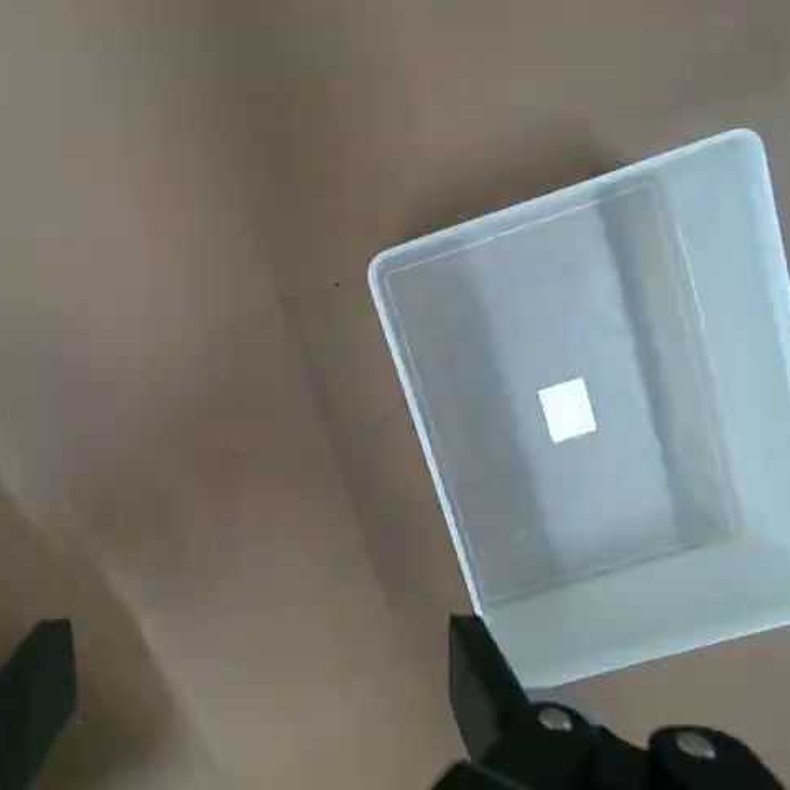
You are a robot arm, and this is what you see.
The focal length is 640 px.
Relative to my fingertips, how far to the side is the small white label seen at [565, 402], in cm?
21.5 to the right
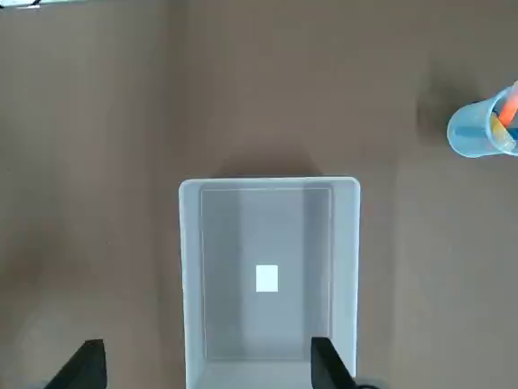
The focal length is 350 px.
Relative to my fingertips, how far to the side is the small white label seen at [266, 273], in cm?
6.7 to the right
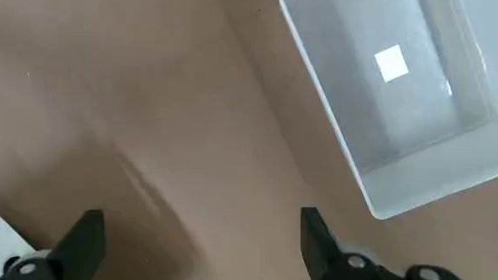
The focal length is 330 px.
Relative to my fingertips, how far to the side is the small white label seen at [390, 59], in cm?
24.7 to the right
